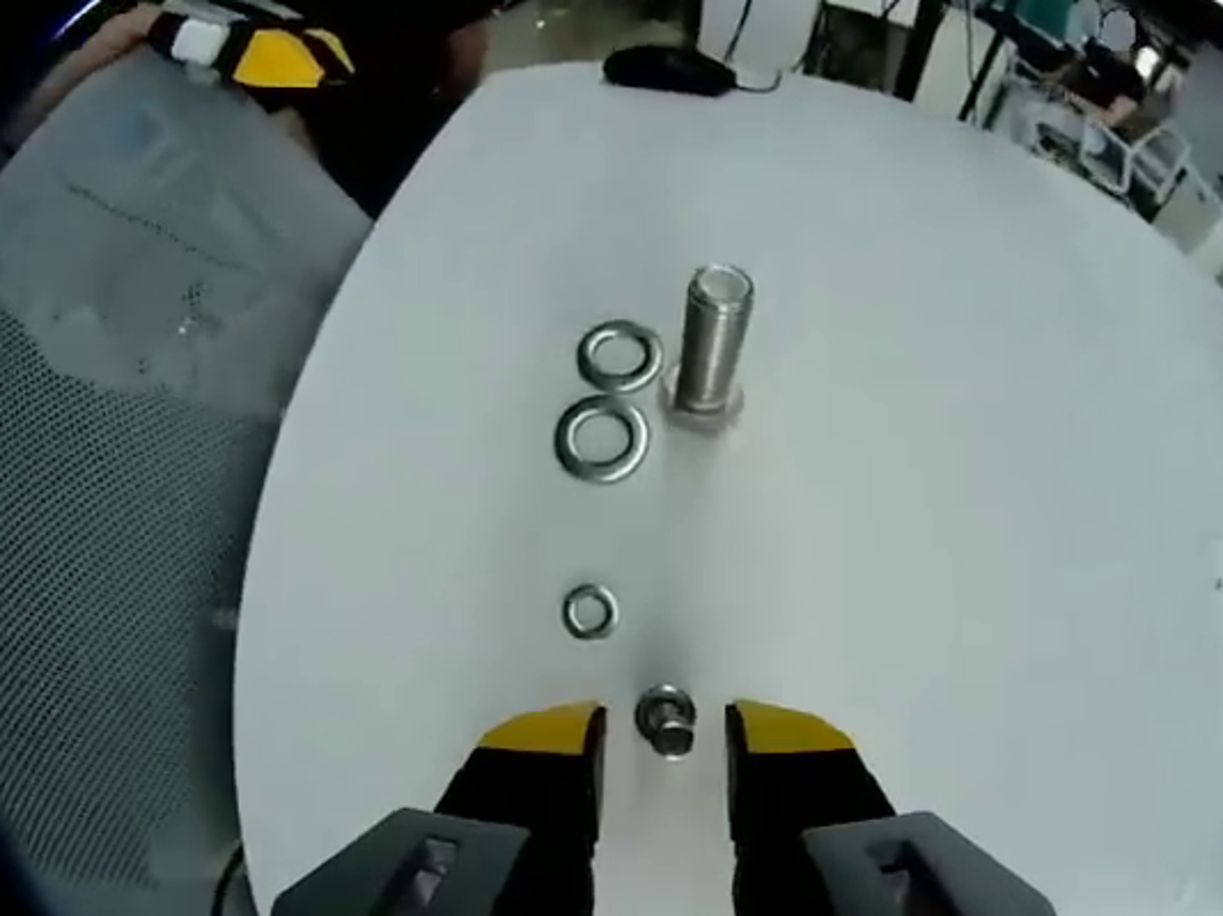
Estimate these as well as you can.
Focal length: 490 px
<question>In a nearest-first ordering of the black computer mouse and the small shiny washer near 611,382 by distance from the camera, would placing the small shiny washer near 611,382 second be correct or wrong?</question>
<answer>wrong</answer>
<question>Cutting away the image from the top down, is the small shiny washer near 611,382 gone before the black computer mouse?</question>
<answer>no</answer>
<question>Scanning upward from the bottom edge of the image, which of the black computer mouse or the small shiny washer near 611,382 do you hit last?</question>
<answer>the black computer mouse</answer>
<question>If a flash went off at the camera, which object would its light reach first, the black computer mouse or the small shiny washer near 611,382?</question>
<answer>the small shiny washer</answer>
